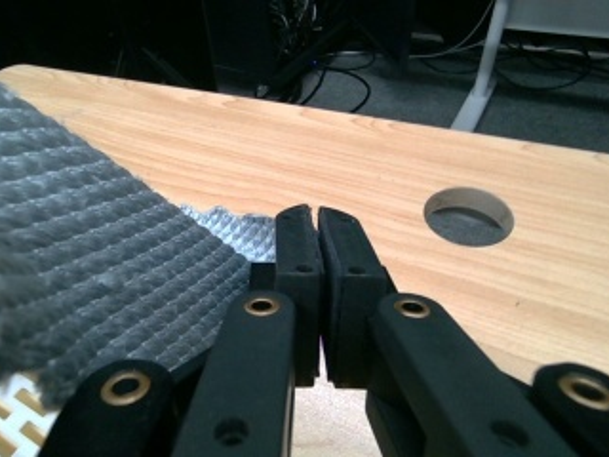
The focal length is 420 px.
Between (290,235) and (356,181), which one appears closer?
(290,235)

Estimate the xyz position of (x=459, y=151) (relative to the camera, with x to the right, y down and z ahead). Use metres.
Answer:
(0.107, -0.053, 0.293)

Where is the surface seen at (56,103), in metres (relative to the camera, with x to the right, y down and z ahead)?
(-0.253, -0.127, 0.405)

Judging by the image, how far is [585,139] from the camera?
1.265m

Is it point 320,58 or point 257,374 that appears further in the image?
point 320,58

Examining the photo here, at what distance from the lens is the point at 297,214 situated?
11.0 cm

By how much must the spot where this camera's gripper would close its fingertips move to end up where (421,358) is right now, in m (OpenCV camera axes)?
(0.015, 0.012, -0.052)

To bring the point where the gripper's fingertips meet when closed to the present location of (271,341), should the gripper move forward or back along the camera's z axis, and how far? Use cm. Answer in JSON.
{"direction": "back", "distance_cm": 5.0}

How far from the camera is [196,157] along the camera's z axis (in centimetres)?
31.9

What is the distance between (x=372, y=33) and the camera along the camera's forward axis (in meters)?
1.587

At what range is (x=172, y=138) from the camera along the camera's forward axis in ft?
1.116

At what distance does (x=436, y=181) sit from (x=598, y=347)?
125 mm

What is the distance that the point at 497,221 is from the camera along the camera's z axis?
256 millimetres

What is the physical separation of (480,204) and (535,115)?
1320 mm

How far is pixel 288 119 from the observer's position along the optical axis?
0.342 m

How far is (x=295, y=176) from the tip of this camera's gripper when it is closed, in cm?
18.3

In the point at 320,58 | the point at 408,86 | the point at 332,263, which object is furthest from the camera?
the point at 320,58

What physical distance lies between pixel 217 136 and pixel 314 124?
7.9cm

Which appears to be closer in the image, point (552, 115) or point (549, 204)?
point (549, 204)

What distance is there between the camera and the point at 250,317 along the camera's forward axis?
67 millimetres

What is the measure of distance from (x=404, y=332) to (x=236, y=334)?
0.026 m

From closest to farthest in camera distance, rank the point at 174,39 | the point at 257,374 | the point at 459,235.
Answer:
the point at 257,374, the point at 459,235, the point at 174,39

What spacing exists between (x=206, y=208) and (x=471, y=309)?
0.171 m

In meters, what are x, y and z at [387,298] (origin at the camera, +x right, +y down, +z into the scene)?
(0.015, 0.012, 0.075)

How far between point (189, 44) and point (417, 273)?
132.0 centimetres

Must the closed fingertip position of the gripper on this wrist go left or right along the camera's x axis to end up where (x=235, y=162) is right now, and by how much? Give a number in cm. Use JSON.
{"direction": "left", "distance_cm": 5.4}

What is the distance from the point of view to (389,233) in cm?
24.7
